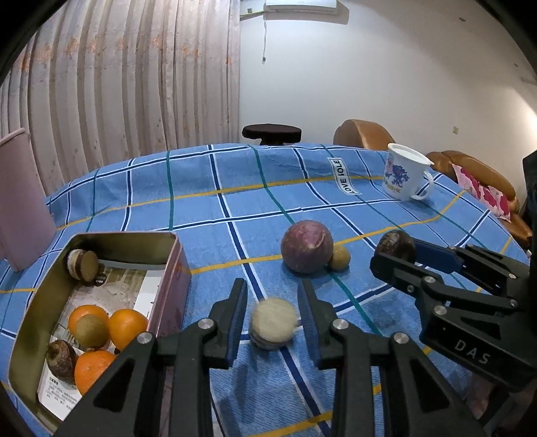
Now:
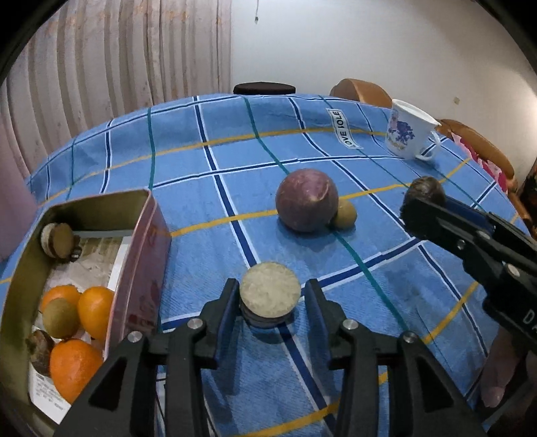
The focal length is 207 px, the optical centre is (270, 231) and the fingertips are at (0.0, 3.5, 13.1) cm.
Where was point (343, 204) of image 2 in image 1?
[339, 249]
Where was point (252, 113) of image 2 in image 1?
[261, 164]
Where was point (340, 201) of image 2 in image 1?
[335, 246]
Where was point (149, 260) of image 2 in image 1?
[175, 292]
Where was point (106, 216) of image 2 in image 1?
[131, 251]
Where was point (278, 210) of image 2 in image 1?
[283, 255]
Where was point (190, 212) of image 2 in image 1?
[207, 253]
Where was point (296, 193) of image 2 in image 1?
[297, 241]
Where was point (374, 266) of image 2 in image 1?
[364, 301]
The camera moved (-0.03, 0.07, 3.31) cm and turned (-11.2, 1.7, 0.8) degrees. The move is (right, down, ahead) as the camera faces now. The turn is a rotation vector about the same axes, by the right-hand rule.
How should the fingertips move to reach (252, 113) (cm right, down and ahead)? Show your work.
Same point in image 1: (261, 164)
Lens distortion: too large to triangulate
Estimated depth ~ 27.8 cm
Right of the camera ~ -2.8 cm
Down from the camera ~ -18.0 cm
From the fingertips = (right, down, depth) - fingertips = (-2.8, -18.0, 27.8) - (0.0, 3.5, 13.1) = (-2.8, -21.5, 14.7) cm
Between the fingers? no
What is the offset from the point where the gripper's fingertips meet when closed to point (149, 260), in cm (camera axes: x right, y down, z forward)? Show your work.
Same point in image 1: (175, 292)
Lens distortion: too large to triangulate
Estimated depth ~ 11.4 cm
Right of the camera ~ -7.7 cm
Down from the camera ~ 1.8 cm
From the fingertips = (right, down, depth) - fingertips = (-7.7, 1.8, 11.4) - (0.0, 3.5, 13.1) = (-7.7, -1.7, -1.7) cm
Between the fingers? no
